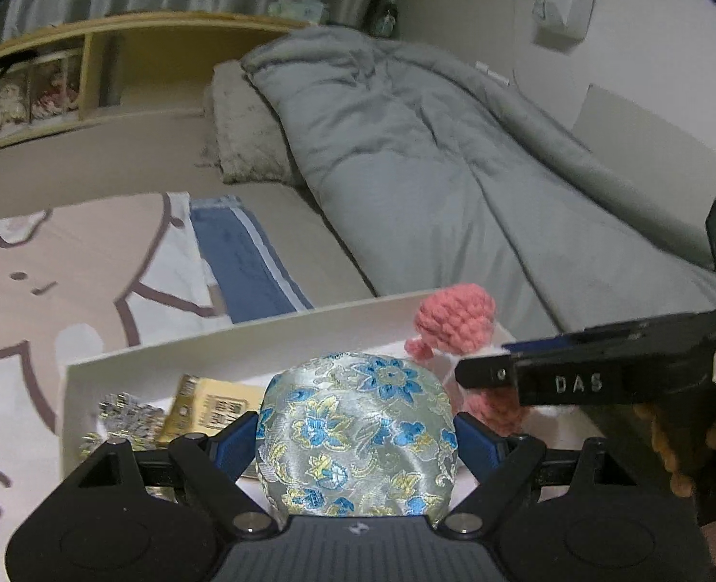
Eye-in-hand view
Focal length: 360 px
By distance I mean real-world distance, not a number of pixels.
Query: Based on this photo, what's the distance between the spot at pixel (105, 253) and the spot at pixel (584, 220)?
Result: 50.0cm
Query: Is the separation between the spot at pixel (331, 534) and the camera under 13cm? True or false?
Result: true
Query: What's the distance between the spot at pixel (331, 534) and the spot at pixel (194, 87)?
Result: 124.4cm
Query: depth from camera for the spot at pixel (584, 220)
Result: 32.5cm
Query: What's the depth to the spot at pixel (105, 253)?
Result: 30.2cm
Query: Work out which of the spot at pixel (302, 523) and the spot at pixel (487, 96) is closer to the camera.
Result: the spot at pixel (302, 523)
